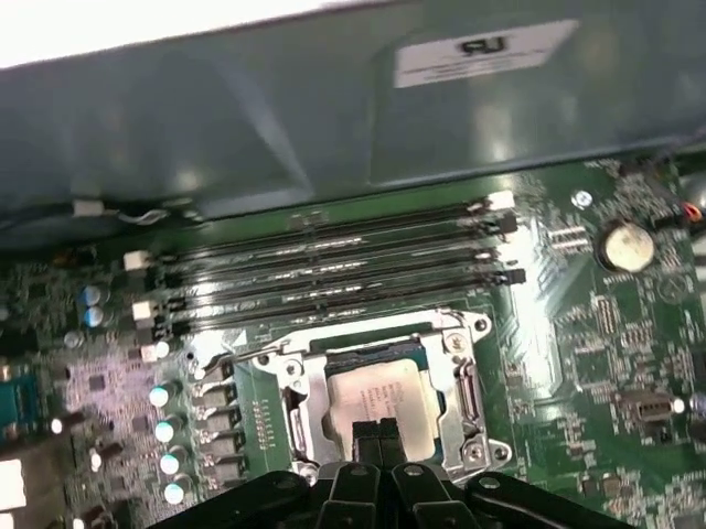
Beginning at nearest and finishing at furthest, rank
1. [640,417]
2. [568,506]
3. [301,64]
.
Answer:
[301,64], [568,506], [640,417]

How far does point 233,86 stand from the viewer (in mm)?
79

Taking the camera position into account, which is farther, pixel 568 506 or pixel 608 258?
pixel 608 258

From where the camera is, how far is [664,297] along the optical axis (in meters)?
0.187

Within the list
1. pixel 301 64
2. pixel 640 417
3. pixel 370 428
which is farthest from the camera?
pixel 640 417

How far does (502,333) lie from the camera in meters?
0.188

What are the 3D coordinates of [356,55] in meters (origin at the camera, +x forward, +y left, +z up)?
(0.073, -0.001, 0.036)

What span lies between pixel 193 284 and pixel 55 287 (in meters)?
0.063

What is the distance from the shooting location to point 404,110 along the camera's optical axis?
0.102 meters

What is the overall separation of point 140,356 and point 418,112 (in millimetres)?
157

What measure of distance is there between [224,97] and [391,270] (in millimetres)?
117

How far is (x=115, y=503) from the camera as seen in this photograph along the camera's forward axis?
18.8 cm

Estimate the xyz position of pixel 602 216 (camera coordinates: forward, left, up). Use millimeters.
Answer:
(188, -109, 23)

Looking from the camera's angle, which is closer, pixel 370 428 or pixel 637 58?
pixel 637 58

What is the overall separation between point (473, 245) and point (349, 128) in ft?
0.311

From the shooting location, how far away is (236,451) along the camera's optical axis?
0.184m

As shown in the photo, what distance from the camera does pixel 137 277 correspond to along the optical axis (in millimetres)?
175

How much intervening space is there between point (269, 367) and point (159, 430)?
0.170 feet

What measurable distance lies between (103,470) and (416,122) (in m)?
0.193

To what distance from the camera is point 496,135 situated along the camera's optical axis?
0.444ft

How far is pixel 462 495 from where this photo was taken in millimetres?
100

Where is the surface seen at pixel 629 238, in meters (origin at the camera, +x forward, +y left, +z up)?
(0.181, -0.116, 0.013)

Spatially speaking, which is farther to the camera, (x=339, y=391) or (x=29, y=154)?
(x=339, y=391)
